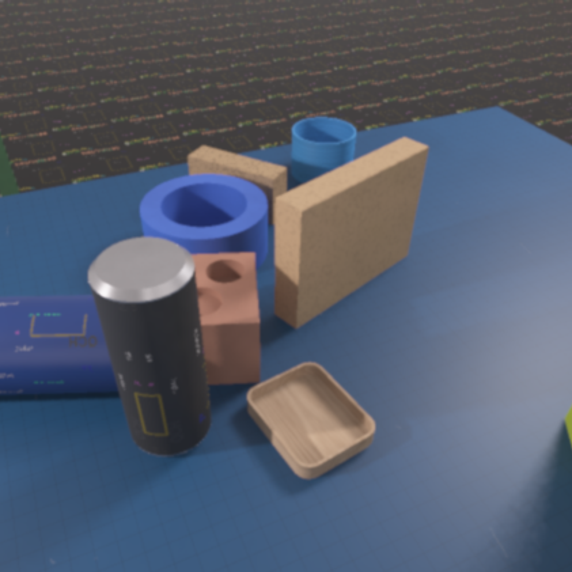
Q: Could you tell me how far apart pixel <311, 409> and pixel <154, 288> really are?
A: 15.9 centimeters
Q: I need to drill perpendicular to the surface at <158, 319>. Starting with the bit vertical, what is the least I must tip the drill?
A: 90°
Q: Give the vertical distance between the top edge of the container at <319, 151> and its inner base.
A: 4.4 centimeters
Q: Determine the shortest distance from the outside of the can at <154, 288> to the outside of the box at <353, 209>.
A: 10.2 centimeters
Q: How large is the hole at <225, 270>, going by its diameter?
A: 2.9 centimeters
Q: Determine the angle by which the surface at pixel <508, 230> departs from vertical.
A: 90°
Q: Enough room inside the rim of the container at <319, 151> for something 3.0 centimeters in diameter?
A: yes
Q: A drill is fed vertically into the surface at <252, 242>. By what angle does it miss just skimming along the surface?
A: 0°
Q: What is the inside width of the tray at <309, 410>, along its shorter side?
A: 5.6 centimeters
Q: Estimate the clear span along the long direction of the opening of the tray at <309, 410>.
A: 7.1 centimeters
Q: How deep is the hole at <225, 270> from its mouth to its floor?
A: 1.6 centimeters
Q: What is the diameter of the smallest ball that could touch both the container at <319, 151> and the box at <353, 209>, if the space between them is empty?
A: 12.1 centimeters
